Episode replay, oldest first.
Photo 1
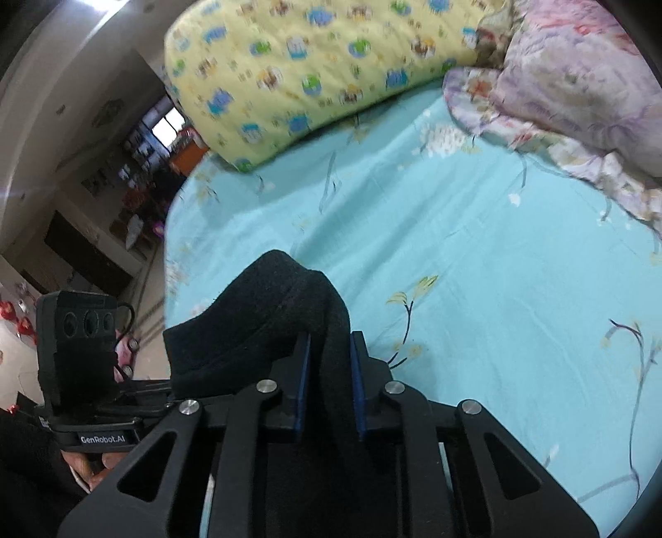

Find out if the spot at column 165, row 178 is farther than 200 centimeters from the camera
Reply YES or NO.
YES

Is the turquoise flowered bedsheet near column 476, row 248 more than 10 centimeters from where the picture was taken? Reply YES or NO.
YES

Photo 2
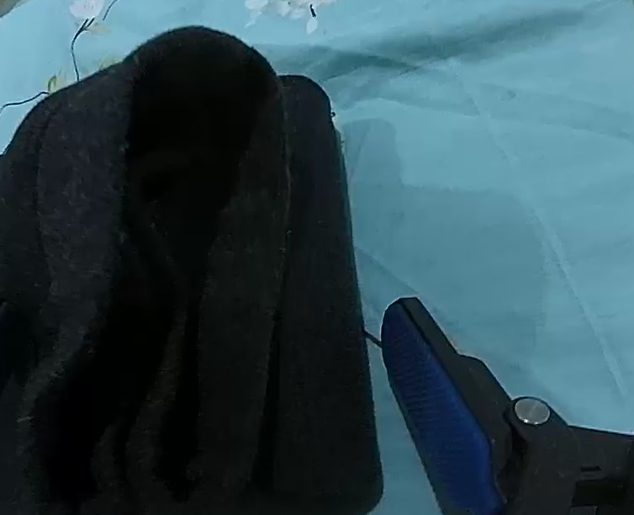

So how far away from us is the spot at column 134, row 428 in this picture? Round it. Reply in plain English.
The spot at column 134, row 428 sits about 9 centimeters away.

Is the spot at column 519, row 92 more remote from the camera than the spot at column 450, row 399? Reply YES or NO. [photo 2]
YES

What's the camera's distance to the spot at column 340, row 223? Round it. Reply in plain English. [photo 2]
Around 14 centimeters.

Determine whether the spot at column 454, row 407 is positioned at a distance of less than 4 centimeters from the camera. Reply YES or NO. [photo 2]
NO

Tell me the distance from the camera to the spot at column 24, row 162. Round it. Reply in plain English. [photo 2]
Approximately 11 centimeters.

